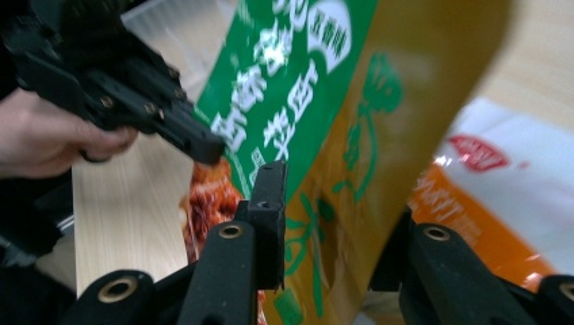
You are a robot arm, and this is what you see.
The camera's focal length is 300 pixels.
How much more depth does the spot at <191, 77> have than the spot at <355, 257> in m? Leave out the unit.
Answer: 0.320
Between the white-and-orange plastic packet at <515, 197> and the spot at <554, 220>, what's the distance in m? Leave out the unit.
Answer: 0.018
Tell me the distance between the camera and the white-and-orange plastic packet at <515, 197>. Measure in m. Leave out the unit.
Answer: 0.147
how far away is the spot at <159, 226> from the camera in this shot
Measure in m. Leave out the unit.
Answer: 0.259
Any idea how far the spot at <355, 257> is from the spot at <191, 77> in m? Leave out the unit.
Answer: 0.381
